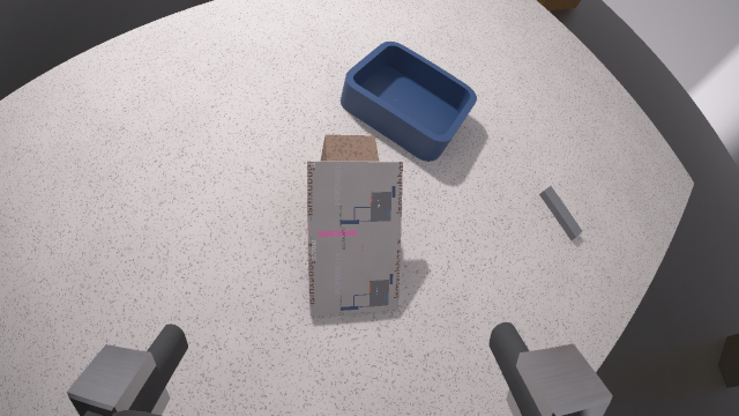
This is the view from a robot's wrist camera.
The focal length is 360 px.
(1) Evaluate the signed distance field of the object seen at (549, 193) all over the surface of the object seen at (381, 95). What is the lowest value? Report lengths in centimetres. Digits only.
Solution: 12.1
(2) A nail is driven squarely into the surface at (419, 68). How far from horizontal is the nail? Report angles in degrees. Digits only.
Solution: 1
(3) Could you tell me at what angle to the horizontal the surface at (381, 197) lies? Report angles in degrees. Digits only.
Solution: 33
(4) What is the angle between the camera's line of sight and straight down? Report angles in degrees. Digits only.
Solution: 28
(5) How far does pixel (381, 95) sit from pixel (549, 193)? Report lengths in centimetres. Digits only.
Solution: 22.2
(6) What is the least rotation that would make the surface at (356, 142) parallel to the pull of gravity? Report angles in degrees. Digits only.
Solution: 90
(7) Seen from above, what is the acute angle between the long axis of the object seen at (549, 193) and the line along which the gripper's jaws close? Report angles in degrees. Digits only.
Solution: 59
